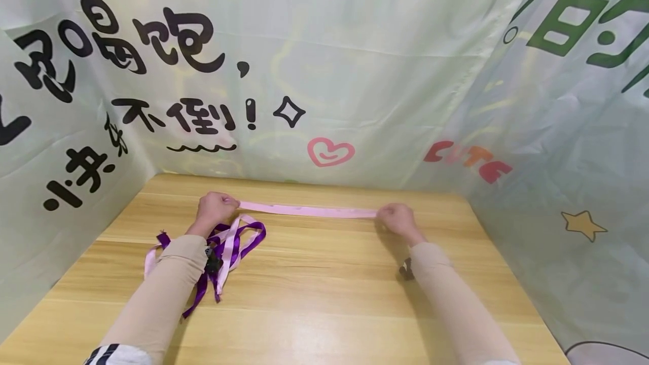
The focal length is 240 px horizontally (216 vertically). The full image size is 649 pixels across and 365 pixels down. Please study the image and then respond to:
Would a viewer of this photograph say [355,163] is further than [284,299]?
Yes

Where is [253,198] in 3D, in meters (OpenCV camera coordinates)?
(-0.208, 0.054, 0.735)

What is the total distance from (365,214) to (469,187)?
1.124ft

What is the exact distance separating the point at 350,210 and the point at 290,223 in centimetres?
18.5

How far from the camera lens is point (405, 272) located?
0.51m

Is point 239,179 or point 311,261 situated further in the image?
point 239,179

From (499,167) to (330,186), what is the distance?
0.47 metres

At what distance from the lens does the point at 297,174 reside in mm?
723

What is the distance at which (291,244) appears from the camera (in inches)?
23.17

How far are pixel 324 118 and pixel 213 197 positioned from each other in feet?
1.07

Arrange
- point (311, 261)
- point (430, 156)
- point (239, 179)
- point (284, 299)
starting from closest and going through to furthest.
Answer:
point (284, 299), point (311, 261), point (430, 156), point (239, 179)

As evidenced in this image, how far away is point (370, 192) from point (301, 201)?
23.1 cm

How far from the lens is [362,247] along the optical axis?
606mm

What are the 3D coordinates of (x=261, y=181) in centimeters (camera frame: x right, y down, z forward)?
(-19.1, -0.2, 77.4)

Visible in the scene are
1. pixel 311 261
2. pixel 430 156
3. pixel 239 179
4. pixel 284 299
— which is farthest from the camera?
pixel 239 179

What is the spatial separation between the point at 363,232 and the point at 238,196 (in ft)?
1.29

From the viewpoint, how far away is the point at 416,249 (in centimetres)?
46.9

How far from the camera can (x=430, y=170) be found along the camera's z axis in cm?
69.7

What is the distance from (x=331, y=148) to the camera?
60.8 cm

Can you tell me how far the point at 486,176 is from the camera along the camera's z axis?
675mm

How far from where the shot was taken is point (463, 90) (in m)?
0.50

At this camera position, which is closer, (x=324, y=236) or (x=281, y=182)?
(x=324, y=236)

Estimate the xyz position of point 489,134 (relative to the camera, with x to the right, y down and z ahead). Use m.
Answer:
(0.417, -0.131, 0.584)
